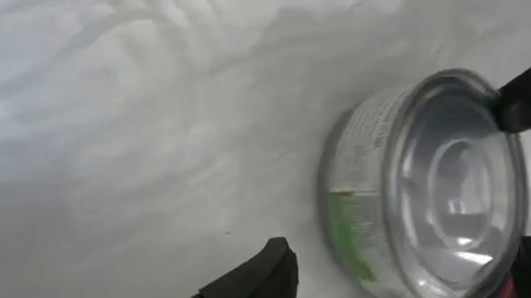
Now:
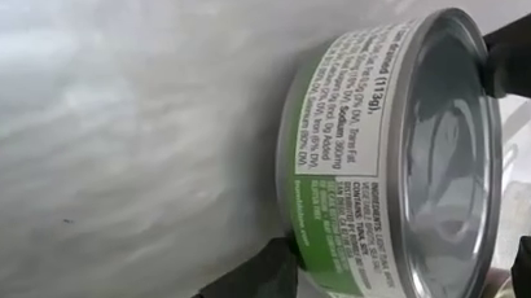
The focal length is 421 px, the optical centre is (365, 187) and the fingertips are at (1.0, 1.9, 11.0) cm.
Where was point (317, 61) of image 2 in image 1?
[351, 116]
